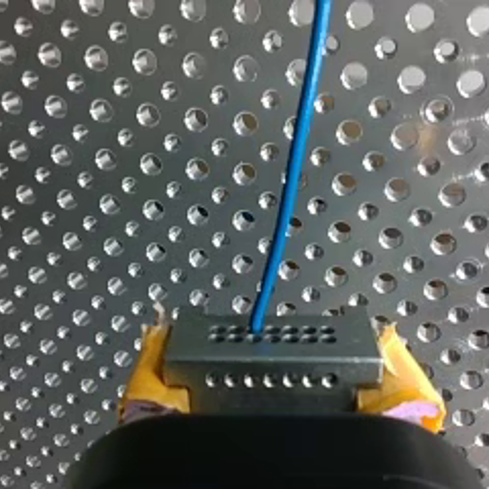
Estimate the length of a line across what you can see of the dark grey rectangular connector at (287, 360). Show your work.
True size ≈ 4.1 cm
Opposite edges: (166, 360), (382, 360)
Size in pixels = 382 − 166 = 216 px
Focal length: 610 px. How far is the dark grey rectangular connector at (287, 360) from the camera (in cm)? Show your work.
Distance from the camera = focal length × true size / size in pixels = 610 × 4.1 / 216 = 11.6 cm
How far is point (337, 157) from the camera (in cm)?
23.4
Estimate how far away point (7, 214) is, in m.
0.283
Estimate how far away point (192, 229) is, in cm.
26.1
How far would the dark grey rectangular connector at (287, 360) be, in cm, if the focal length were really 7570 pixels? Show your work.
Distance from the camera = focal length × true size / size in pixels = 7570 × 4.1 / 216 = 143.7 cm
